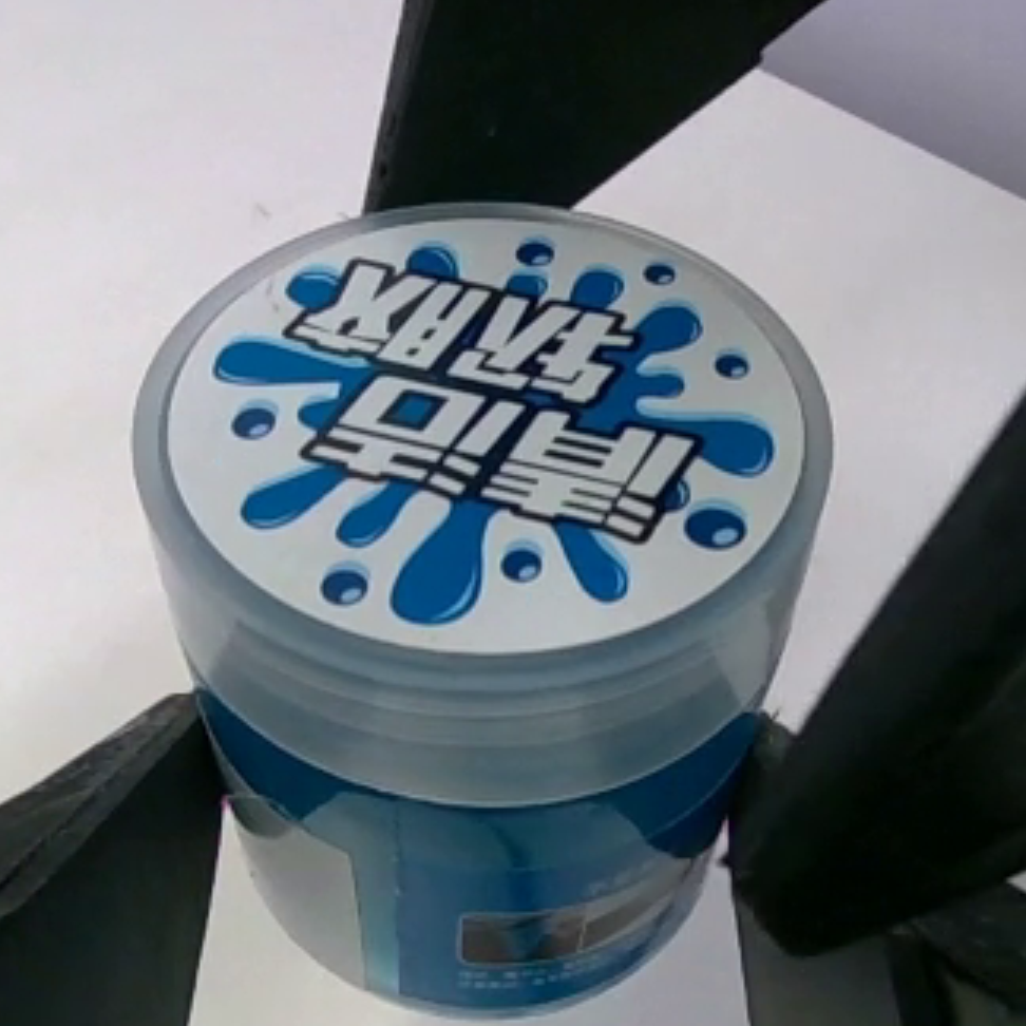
How wide is the white splash-printed lid @ (486, 463), for grasping purposes?
[A] 0.059 m
[B] 0.029 m
A

